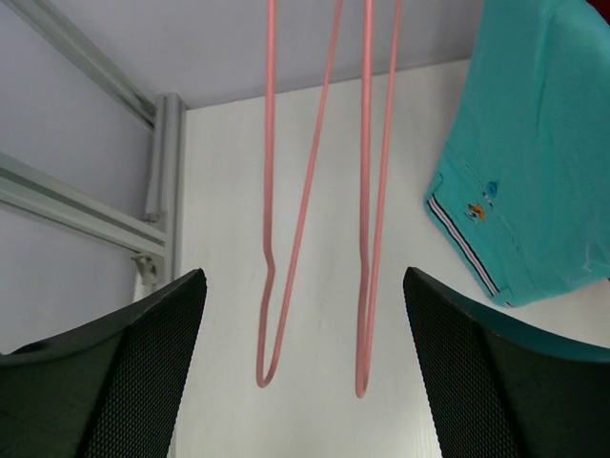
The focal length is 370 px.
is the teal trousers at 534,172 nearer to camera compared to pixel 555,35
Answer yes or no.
no
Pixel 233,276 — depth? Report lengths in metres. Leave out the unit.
0.576
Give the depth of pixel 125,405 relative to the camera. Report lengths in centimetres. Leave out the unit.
8.4
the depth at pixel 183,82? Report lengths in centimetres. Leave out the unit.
65.8
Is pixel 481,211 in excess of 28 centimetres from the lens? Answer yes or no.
yes
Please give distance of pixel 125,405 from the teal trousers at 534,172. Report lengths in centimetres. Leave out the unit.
35.3
